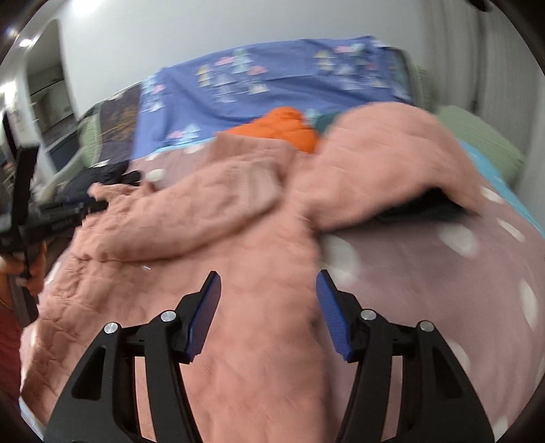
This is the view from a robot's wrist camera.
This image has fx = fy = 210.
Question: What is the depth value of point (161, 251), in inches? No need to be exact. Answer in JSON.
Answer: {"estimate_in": 10}

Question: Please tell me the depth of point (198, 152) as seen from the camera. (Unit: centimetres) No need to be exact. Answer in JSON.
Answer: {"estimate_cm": 74}

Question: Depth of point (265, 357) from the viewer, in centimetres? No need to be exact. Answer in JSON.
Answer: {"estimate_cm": 14}

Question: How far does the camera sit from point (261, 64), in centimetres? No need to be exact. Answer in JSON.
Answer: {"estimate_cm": 82}

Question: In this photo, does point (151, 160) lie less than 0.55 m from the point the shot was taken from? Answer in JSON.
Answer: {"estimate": false}

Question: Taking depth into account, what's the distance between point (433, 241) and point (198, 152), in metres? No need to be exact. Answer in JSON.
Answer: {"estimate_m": 0.77}

